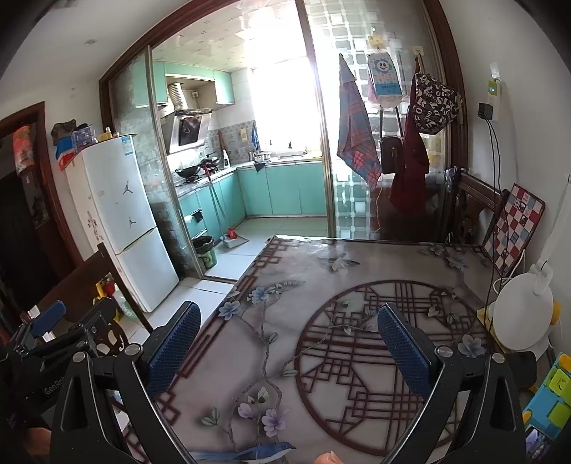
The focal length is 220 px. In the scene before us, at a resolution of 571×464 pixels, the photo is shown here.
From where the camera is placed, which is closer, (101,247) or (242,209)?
(101,247)

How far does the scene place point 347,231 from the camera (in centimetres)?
130.8

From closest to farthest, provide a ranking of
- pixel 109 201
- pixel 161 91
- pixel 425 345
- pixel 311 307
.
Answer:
pixel 425 345 < pixel 311 307 < pixel 109 201 < pixel 161 91

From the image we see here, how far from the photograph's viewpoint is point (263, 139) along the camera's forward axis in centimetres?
303.8

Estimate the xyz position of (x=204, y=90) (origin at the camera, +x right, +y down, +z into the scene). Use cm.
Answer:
(-116.5, -213.8, 243.5)

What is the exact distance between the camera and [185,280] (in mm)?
1966

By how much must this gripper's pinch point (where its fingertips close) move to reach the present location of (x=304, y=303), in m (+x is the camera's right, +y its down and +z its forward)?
(0.042, 0.114, 0.385)

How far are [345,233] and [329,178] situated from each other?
0.36 metres

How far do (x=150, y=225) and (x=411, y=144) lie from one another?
1906mm

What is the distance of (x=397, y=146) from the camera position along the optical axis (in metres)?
0.90

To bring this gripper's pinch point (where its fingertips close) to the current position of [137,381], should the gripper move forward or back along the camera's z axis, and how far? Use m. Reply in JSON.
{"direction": "back", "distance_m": 0.077}

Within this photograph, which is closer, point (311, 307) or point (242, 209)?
point (311, 307)

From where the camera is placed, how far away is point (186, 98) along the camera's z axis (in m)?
2.33

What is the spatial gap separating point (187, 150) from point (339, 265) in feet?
9.05

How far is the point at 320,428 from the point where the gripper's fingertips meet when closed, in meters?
0.29

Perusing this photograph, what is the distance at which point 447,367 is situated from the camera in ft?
0.18

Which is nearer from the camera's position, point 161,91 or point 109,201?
point 109,201

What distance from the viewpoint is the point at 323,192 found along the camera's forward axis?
2630mm

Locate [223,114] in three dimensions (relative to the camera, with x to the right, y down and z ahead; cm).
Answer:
(-98.7, -200.3, 297.3)

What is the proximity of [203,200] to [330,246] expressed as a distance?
1896 mm

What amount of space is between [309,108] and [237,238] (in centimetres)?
200.1

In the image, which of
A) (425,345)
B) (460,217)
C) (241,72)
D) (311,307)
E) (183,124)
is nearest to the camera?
(425,345)

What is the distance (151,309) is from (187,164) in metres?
1.91

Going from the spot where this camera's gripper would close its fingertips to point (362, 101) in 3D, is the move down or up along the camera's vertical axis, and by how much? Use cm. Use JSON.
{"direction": "up", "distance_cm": 71.7}

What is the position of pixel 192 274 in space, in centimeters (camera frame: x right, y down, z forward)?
(-91.5, 32.3, 199.9)

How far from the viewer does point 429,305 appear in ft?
1.39

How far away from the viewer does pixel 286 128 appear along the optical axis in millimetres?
2863
